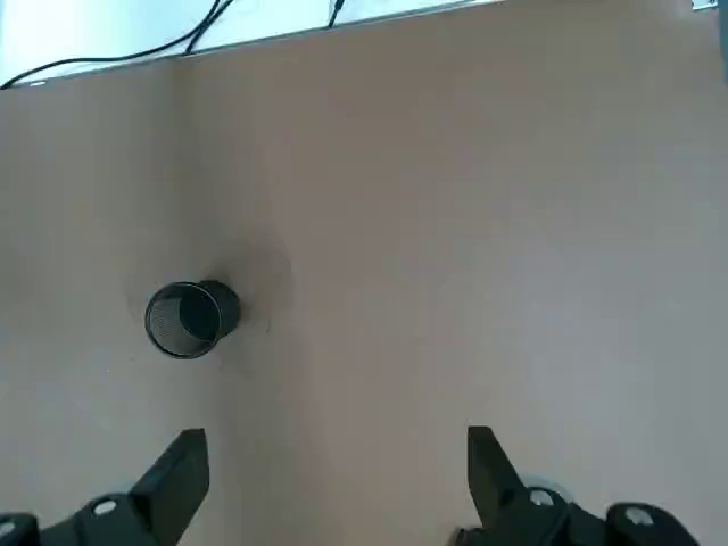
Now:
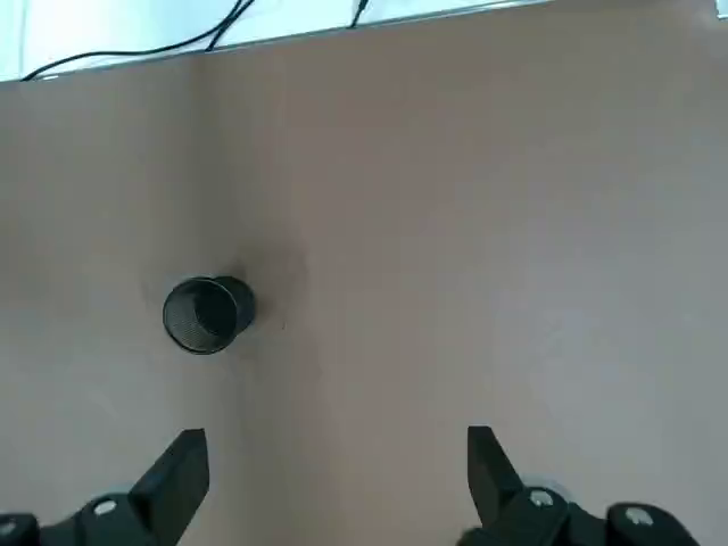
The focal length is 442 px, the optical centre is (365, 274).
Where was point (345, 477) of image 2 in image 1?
[334, 479]
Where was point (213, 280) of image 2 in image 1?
[195, 284]
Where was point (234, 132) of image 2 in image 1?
[214, 136]
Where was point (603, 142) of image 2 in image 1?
[584, 137]
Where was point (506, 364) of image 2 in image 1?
[493, 361]
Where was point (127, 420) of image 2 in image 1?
[114, 427]
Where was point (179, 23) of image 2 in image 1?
[156, 28]
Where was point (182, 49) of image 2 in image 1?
[160, 53]
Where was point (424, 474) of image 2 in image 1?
[414, 474]
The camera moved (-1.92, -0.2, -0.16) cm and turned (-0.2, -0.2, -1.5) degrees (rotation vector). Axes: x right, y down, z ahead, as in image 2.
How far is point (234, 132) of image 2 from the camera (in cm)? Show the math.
Match in image 1: (214, 136)
Lens distortion: small
Without the rotation = (214, 136) rotated by (0.2, 0.2, 1.5) degrees = (219, 131)
Parallax in x = 219 - 234 = -15 px
Pixels from centre = 219 - 365 = -146 px
Depth = (focal length * move right - pixels from centre * move ahead) / parallax = (442 * (-1.92) - (-146) * (-0.16)) / (-15) = (-848.64 - 23.36) / (-15) = -872 / (-15) = 58.1 cm
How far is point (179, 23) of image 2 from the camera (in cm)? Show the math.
Match in image 1: (156, 28)
Lens distortion: small
Without the rotation = (156, 28) rotated by (0.2, 0.2, 1.5) degrees = (164, 21)
Parallax in x = 164 - 179 = -15 px
Pixels from centre = 164 - 365 = -201 px
Depth = (focal length * move right - pixels from centre * move ahead) / parallax = (442 * (-1.92) - (-201) * (-0.16)) / (-15) = (-848.64 - 32.16) / (-15) = -880.8 / (-15) = 58.7 cm
